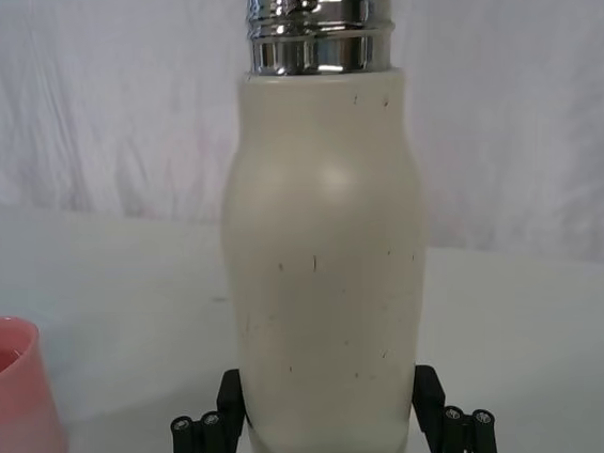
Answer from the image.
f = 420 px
**Question:** Which one is deeper in the image, point (587,28) or point (276,291)?
1. point (587,28)
2. point (276,291)
**Answer:** 1.

**Question:** Check whether point (601,294) lies at a greater depth than point (35,46).
1. Yes
2. No
**Answer:** 2.

**Question:** Find out if point (581,22) is farther than 200mm from the camera
1. Yes
2. No
**Answer:** 1.

**Question:** What is the depth value of point (62,328)?
1. 372mm
2. 224mm
**Answer:** 1.

**Question:** In this photo, does point (429,310) lie less than 100mm from the point the shot was taken from?
1. No
2. Yes
**Answer:** 1.

**Question:** Report the point-to-point distance between point (429,310) and point (62,328).
1. 33mm
2. 324mm
3. 71mm
4. 152mm
**Answer:** 2.

